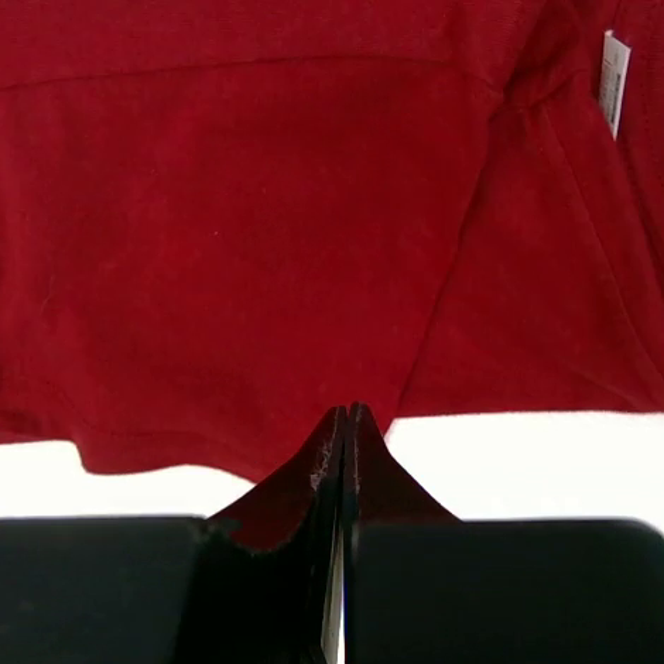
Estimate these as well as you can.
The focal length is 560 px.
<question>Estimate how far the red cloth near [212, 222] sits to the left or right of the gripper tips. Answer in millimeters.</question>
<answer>48 millimeters to the left</answer>
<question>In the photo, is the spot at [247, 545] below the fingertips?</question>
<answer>yes</answer>
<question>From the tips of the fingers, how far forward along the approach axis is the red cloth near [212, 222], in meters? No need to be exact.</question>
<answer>0.07 meters</answer>
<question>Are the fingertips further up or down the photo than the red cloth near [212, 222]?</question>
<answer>down</answer>
